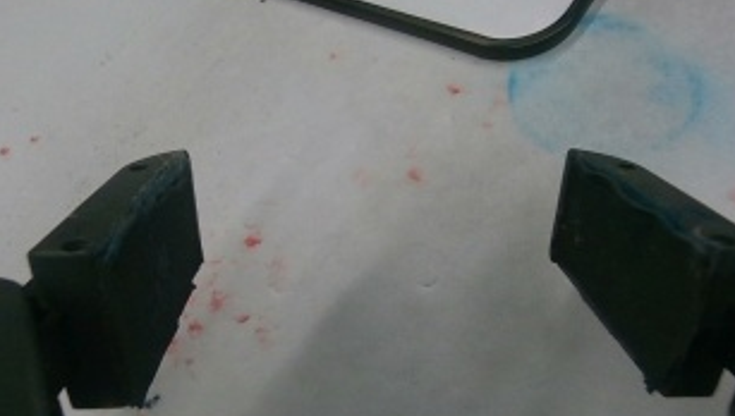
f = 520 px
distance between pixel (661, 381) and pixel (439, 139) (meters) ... 0.078
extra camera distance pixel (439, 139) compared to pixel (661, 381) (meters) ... 0.059
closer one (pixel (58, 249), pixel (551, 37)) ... pixel (58, 249)
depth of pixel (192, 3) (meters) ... 0.194
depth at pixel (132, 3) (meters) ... 0.203
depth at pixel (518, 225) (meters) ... 0.120
